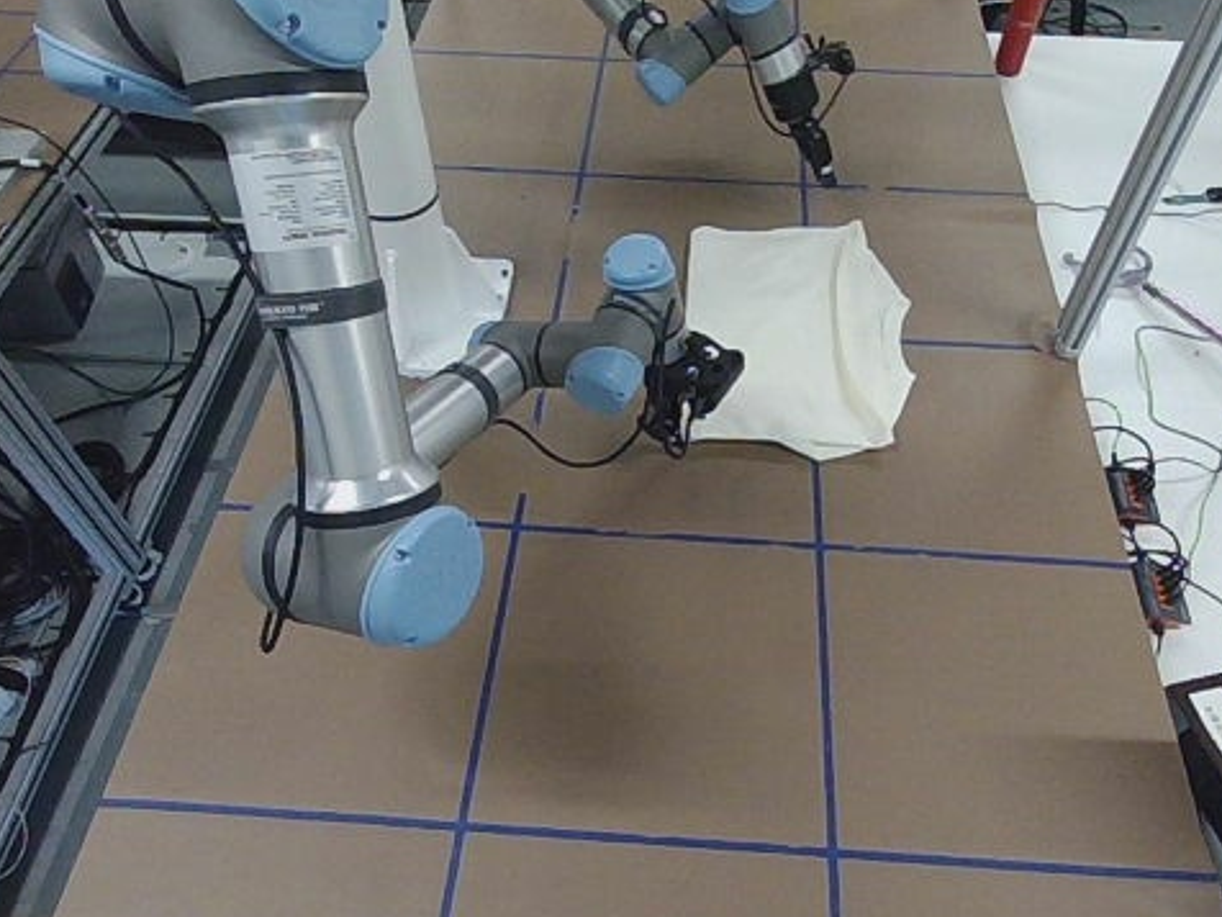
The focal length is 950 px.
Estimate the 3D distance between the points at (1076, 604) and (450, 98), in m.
1.49
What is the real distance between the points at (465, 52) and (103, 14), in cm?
151.9
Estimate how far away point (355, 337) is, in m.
0.67
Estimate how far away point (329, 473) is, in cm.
70.6
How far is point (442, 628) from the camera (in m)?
0.76
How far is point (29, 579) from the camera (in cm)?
201.0
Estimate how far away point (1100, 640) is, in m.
1.16
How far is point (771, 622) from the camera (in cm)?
117.3
